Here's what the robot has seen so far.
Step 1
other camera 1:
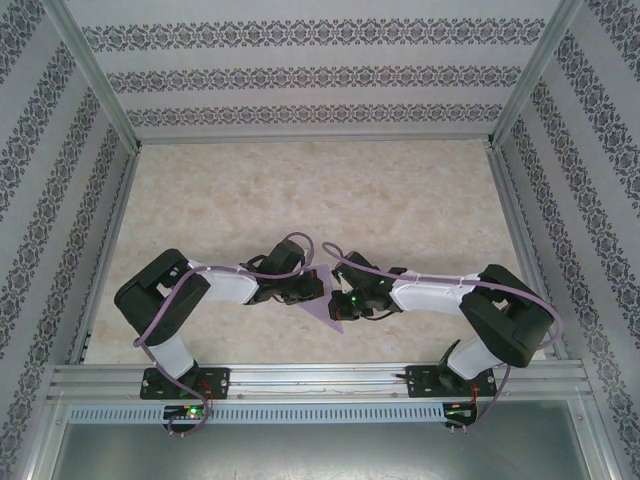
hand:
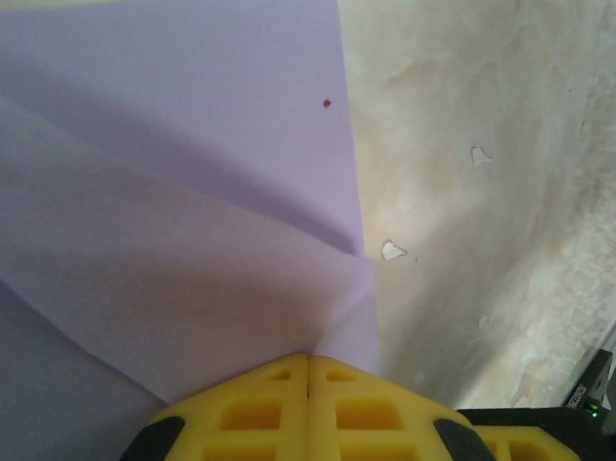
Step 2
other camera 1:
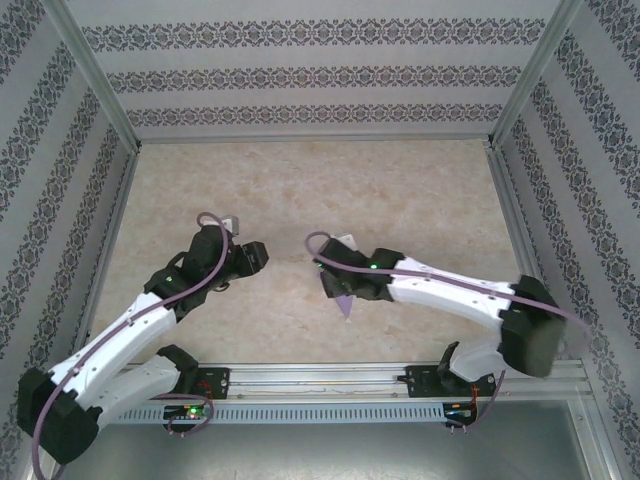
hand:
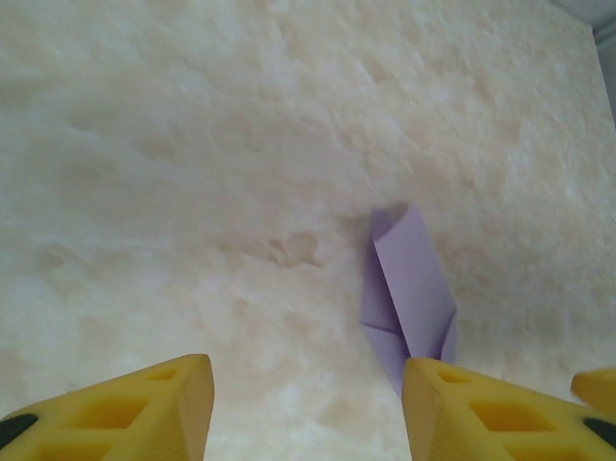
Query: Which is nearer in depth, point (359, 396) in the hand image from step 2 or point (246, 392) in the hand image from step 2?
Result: It's point (246, 392) in the hand image from step 2.
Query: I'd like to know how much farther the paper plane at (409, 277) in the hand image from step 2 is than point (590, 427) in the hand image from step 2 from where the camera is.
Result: The paper plane at (409, 277) in the hand image from step 2 is farther by 27.2 centimeters.
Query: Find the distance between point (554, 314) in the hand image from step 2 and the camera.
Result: The camera is 43.2 centimeters from point (554, 314) in the hand image from step 2.
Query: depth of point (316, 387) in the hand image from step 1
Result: I'd estimate 7.4 centimeters.
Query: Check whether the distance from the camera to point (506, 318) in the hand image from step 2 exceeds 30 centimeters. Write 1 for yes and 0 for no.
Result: 1
